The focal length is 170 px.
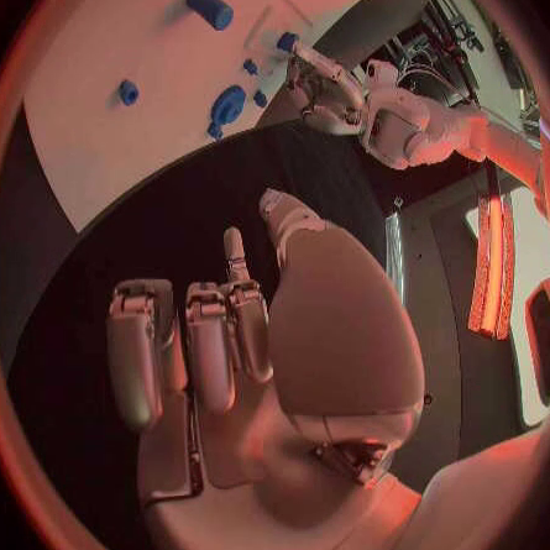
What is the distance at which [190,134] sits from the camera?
19.6cm

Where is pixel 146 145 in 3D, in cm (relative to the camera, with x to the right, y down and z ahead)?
(-15.4, -12.1, 13.9)

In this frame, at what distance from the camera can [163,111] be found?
0.12 meters

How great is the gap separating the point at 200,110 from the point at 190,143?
59 mm

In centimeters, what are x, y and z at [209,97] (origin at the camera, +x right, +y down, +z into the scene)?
(-8.8, -18.7, 16.1)

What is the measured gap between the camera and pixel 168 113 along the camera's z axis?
0.13 metres

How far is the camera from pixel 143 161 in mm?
155

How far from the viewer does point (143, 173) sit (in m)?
0.17

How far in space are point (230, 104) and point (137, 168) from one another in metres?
0.15

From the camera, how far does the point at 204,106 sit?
0.17m

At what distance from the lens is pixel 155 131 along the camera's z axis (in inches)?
5.30

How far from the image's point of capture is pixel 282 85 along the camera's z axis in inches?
10.28

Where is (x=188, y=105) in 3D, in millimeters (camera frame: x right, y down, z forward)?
(-107, -164, 146)

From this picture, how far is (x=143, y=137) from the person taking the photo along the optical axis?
12.7 cm
